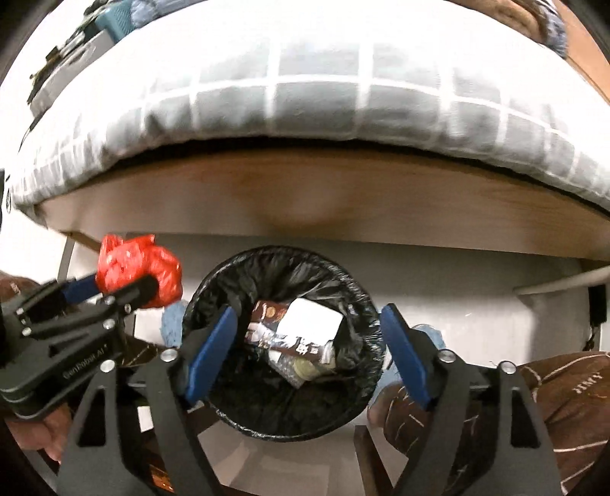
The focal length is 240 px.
- Can you tell how far the point near (x=311, y=324) is from the camera? [centimeters] Reply in plain English.
- That's 38.7 centimetres.
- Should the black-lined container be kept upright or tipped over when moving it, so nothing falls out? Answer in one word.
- Upright
- How far is it from the spot at pixel (x=280, y=437) over to the point near (x=311, y=324)? [centimeters] Reply in plain English.
- About 19.7 centimetres, straight-line.
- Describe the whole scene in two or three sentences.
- A bed with a grey and white checked cover and a wooden side panel runs across the top of the view. Below it, a round container lined with a black plastic bag holds some wrappers and a white item. Black gripper arms with blue pads reach in from the bottom, and another gripper on the left holds something red and crumpled.
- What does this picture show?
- A gripper holds a crumpled red item beside a bed, with an open container lined with a black bag on the floor below.
